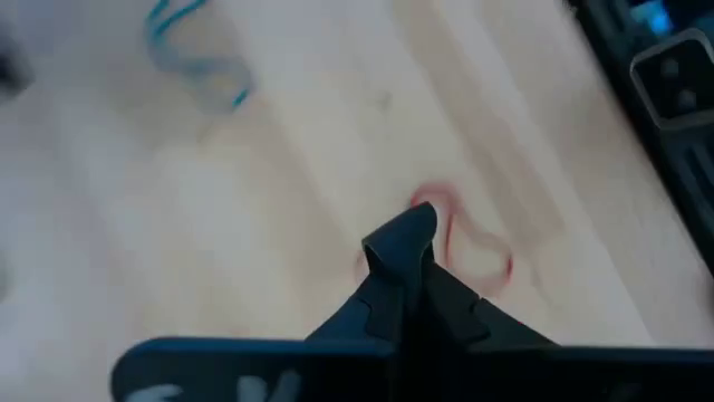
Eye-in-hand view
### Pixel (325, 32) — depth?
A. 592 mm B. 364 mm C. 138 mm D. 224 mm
D

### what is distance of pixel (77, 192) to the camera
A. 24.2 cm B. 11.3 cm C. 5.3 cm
A

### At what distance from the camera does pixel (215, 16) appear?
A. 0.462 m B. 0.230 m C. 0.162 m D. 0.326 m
B

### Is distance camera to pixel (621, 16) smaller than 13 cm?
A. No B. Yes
A

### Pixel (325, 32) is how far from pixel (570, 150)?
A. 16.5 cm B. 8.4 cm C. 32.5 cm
A

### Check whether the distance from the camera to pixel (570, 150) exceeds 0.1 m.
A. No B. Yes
B

